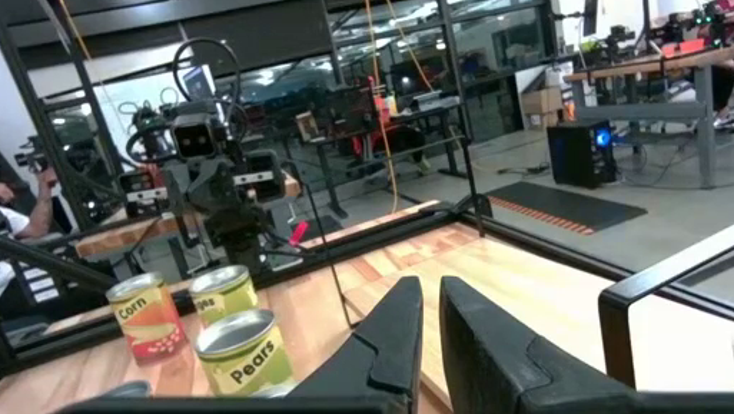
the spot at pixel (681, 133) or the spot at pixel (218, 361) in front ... the spot at pixel (218, 361)
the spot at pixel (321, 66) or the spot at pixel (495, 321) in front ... the spot at pixel (495, 321)
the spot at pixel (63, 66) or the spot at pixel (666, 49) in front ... the spot at pixel (666, 49)
